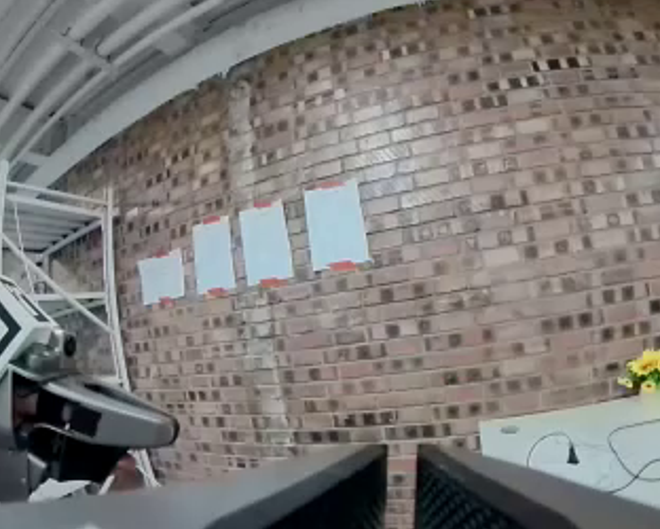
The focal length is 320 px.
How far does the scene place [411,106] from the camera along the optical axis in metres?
1.059

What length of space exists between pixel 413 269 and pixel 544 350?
50.7cm

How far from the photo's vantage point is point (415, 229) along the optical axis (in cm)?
102.3

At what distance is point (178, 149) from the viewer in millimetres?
1484

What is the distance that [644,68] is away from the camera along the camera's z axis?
2.361ft

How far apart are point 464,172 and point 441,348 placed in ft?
1.941

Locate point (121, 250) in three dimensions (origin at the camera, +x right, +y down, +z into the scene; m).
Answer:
(-1.098, -0.083, 1.606)

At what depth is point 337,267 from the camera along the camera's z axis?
112.2 cm

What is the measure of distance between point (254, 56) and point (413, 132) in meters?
0.866

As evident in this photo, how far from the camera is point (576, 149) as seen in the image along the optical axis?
825mm

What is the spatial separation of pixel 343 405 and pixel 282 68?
1.380m

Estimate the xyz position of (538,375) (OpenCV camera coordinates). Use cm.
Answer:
(65.1, 35.5, 82.9)

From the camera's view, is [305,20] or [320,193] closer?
[320,193]

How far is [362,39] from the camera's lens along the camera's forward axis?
115.9 centimetres

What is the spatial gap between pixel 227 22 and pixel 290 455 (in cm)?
200.1

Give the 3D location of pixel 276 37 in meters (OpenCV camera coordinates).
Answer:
(-0.281, -1.020, 1.314)

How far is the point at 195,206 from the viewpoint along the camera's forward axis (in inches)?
55.32

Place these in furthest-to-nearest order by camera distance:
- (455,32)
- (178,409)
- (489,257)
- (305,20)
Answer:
(178,409)
(305,20)
(455,32)
(489,257)

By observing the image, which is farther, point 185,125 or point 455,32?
point 185,125

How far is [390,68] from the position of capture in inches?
43.42

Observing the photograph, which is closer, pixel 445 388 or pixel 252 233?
pixel 445 388

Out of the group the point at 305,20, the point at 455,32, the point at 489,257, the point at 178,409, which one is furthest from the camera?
the point at 178,409

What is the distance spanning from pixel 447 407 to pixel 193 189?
53.81 inches
